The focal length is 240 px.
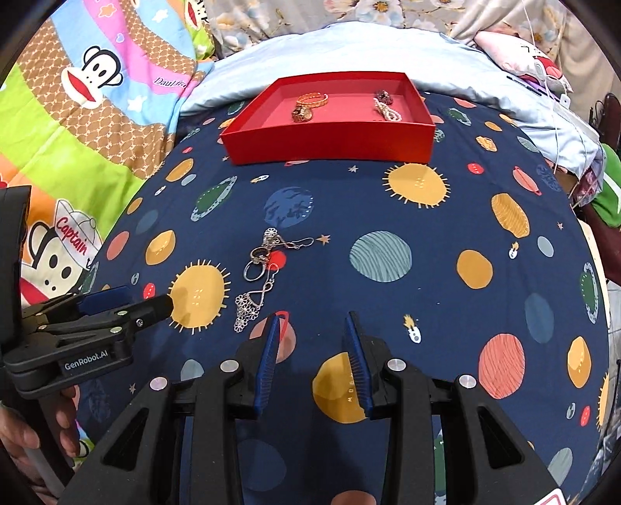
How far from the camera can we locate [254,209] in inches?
9.35

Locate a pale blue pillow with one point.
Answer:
[349, 49]

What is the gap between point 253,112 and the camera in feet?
1.01

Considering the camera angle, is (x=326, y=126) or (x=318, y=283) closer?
(x=318, y=283)

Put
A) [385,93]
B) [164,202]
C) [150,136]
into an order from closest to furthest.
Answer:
[164,202] < [385,93] < [150,136]

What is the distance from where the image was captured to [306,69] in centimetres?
40.9

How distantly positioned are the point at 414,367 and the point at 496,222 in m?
0.19

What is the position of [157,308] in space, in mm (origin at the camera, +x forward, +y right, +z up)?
(142, -109, -33)

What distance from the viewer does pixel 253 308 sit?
18.0cm

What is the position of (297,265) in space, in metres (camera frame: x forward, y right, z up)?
(0.195, -0.012, -0.003)

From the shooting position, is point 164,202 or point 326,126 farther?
point 164,202

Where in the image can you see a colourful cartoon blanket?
[78,117]

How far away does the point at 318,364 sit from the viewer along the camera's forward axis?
0.497 ft

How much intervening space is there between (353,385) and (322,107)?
400 mm

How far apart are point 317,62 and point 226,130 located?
39.1cm

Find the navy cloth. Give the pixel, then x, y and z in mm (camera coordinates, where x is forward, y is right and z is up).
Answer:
(388, 217), at (204, 68, 39)

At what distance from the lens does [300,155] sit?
0.26 metres

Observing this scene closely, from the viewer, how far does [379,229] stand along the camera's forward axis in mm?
199

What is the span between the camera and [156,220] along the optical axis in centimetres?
26.6

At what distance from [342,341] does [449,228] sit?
13.4cm
